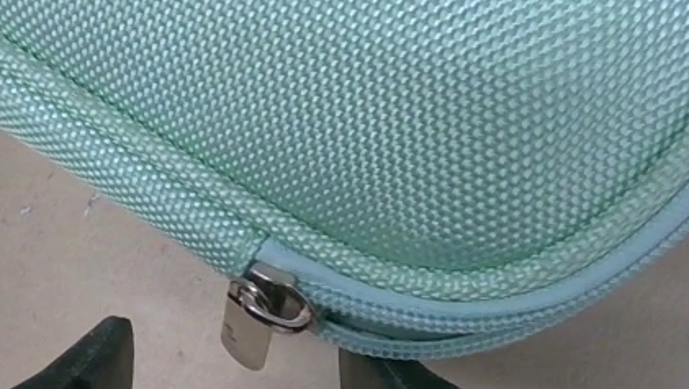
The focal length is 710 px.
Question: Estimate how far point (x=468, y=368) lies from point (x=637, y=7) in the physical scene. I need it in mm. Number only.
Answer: 123

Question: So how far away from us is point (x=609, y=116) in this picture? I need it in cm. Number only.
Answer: 10

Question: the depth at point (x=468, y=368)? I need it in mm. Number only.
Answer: 199

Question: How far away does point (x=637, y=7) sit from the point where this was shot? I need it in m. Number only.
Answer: 0.10

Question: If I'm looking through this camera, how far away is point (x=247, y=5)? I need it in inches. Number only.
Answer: 4

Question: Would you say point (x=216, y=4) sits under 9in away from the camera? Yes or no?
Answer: yes

